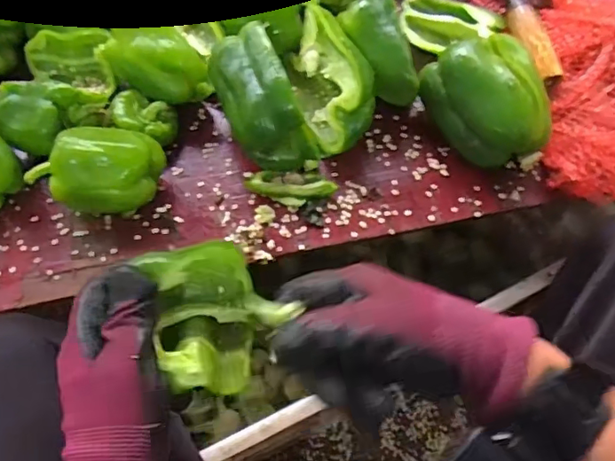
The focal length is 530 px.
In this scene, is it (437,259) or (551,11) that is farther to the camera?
(437,259)

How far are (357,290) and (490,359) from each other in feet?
0.265

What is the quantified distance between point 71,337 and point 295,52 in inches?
13.05

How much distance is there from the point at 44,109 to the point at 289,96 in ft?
0.697

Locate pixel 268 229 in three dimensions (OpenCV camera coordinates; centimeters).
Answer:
(-3.5, -0.1, 47.3)

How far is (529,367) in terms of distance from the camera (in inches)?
10.94

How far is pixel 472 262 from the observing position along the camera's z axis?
73.0 centimetres

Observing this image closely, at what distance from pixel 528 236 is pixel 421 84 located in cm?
30.3

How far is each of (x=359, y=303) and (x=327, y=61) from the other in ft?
0.898

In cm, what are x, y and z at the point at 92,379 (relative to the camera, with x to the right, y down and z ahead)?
(-11.9, 8.3, 29.5)

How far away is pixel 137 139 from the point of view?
453 mm

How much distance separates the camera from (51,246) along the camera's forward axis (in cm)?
47.5

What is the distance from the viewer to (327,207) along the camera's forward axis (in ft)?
1.576

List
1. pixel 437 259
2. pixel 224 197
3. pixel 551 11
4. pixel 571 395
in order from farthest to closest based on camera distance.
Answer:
pixel 437 259
pixel 551 11
pixel 224 197
pixel 571 395

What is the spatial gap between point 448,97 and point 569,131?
0.400 ft

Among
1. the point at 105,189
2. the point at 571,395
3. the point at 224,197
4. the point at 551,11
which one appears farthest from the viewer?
the point at 551,11

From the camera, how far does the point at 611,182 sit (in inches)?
18.44

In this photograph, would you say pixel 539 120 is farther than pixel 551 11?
No

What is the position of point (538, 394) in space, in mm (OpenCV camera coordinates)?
(119, 85, 274)

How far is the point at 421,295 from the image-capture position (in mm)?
303

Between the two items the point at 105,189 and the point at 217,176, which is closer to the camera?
the point at 105,189

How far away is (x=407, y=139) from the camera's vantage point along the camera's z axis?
509 mm

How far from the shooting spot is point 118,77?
1.692ft
